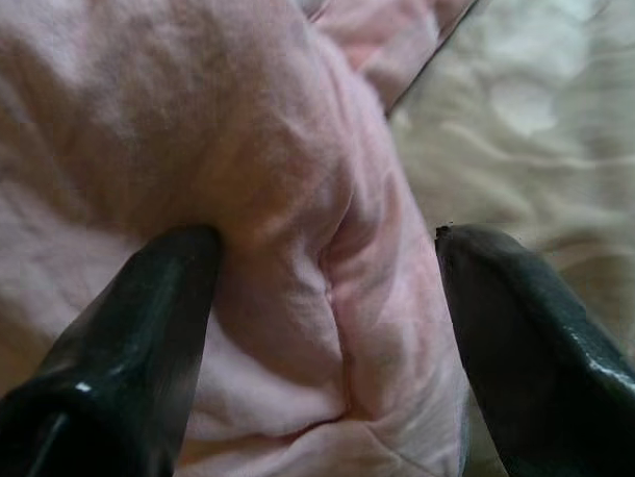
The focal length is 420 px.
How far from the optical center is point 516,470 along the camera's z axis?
69 millimetres

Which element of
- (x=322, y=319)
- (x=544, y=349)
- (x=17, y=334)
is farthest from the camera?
(x=322, y=319)

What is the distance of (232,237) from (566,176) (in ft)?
0.431

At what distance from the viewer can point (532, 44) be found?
6.93 inches

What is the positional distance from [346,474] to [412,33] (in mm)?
148

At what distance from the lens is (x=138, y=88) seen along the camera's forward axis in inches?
2.93

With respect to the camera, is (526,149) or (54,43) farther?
(526,149)

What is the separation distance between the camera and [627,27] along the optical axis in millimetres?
183

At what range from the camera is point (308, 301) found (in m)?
0.098

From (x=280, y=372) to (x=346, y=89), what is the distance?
7.3 centimetres

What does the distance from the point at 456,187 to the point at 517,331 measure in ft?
0.317

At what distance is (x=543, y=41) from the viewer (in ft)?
0.582

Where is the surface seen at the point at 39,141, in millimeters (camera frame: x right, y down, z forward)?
(-50, -17, 74)

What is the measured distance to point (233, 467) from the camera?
10.8 cm

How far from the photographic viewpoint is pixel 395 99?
0.152m

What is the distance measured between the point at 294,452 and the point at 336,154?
0.079m

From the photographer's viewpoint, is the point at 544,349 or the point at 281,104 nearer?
the point at 544,349

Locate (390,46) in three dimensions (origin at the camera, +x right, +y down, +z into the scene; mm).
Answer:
(26, -68, 146)

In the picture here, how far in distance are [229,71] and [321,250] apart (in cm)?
4.5

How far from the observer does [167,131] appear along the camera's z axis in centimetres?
8.1

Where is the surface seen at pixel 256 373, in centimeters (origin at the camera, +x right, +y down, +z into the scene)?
(-1.6, 3.4, 10.6)

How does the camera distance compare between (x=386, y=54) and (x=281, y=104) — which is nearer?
(x=281, y=104)

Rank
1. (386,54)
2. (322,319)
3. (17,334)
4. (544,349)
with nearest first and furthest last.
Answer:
1. (544,349)
2. (17,334)
3. (322,319)
4. (386,54)
